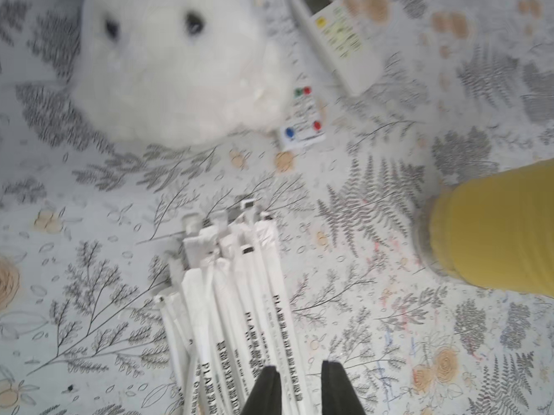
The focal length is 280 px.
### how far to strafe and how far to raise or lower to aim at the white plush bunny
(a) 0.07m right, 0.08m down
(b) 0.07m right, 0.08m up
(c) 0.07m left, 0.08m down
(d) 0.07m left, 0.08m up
d

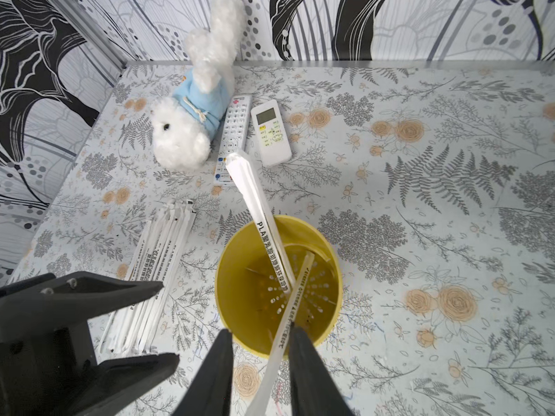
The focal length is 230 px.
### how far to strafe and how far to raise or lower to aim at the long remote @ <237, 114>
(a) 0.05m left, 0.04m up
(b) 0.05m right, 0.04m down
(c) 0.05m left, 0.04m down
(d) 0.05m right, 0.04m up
a

